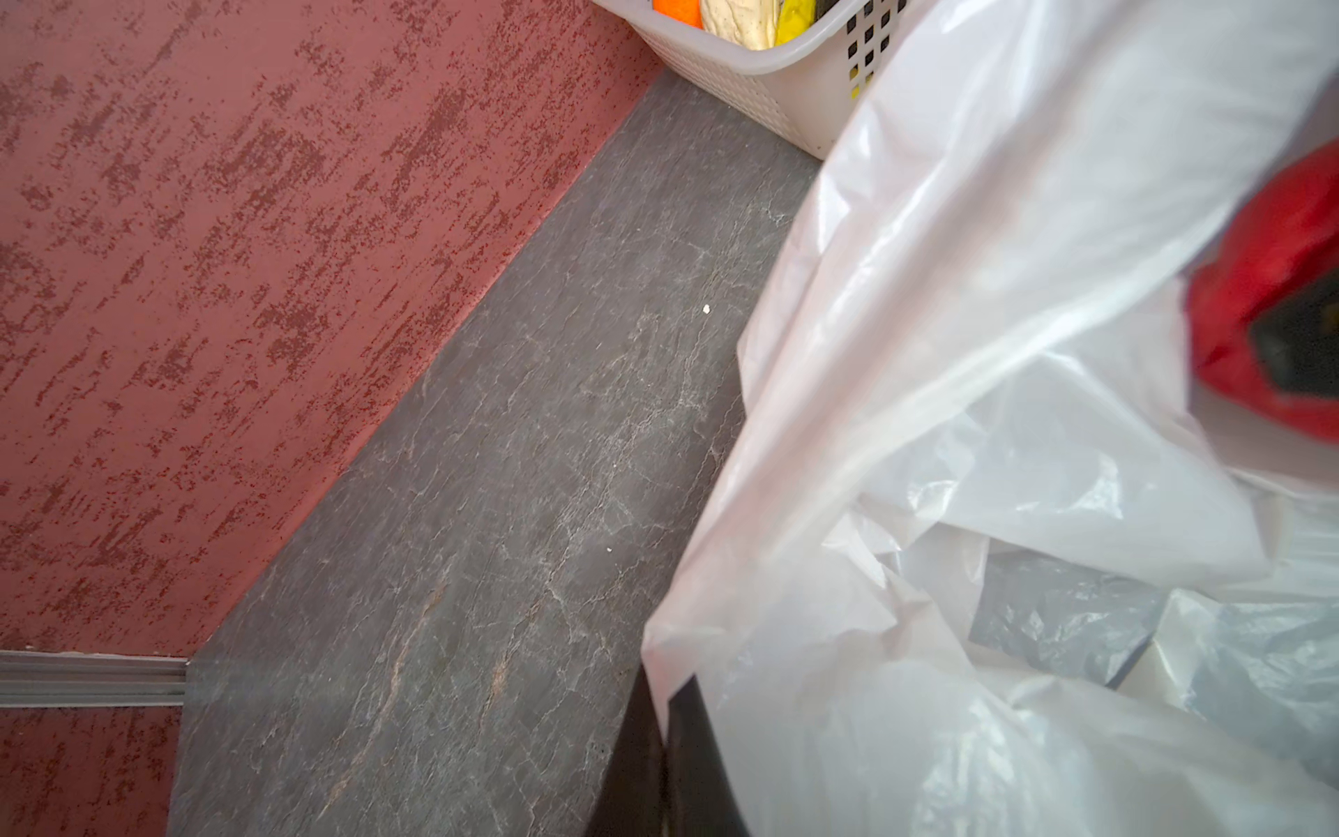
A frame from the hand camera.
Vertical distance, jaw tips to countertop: 152 mm
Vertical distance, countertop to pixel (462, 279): 16 mm
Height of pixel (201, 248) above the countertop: 199 mm
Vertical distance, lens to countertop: 244 mm
